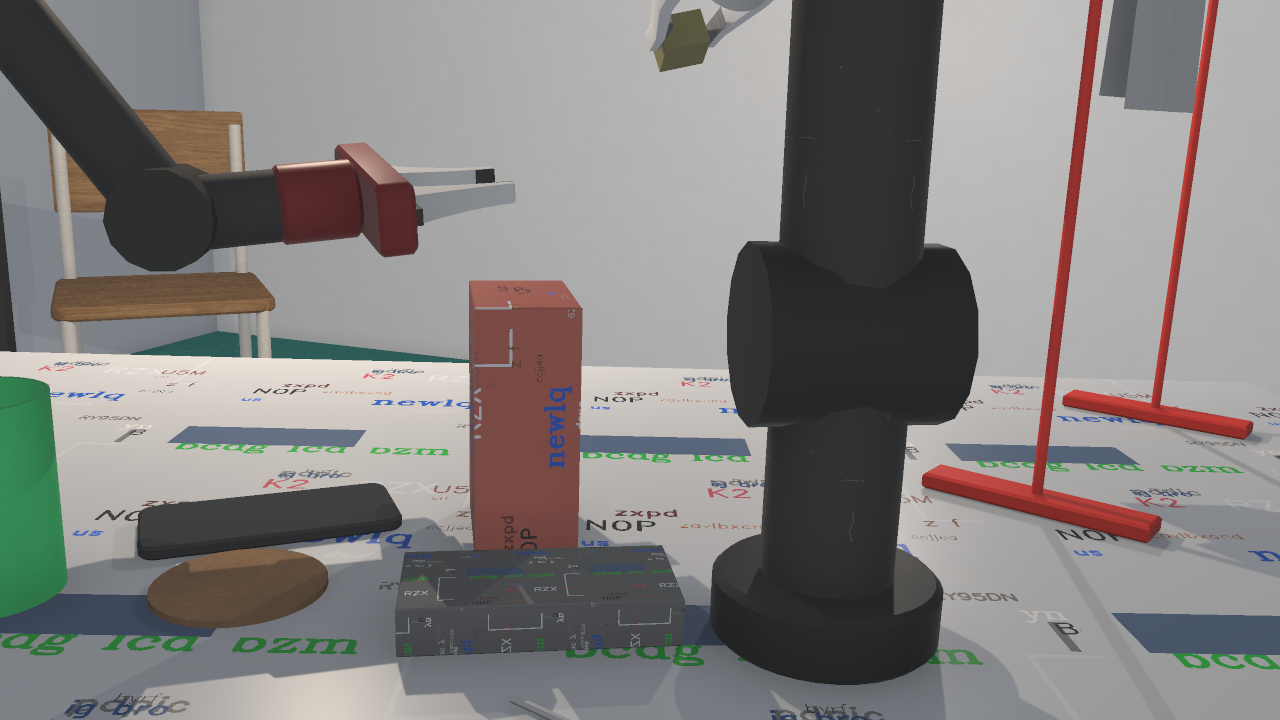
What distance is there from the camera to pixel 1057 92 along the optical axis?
3.06 meters

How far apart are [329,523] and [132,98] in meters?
3.49

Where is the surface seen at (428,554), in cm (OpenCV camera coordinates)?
(-11.7, 10.7, 60.2)

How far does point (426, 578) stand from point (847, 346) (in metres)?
0.25

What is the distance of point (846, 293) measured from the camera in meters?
0.51

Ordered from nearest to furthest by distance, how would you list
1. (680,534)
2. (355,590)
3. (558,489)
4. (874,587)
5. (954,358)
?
(954,358) < (874,587) < (355,590) < (558,489) < (680,534)

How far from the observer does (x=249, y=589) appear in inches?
23.73

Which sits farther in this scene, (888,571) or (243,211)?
(243,211)

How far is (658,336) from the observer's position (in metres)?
3.60

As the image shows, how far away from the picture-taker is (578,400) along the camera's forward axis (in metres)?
0.64

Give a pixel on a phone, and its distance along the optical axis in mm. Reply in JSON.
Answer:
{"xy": [264, 520], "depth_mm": 690}

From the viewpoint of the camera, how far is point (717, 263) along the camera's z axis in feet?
11.43

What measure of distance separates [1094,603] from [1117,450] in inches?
13.08

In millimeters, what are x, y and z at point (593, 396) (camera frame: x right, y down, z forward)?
(-44, 35, 1039)

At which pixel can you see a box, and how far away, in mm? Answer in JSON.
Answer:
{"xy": [537, 601], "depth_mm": 549}

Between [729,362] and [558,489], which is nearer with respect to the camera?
[729,362]

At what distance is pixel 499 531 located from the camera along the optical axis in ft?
2.15

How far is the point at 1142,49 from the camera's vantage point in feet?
2.52

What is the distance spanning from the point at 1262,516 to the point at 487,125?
10.353 feet
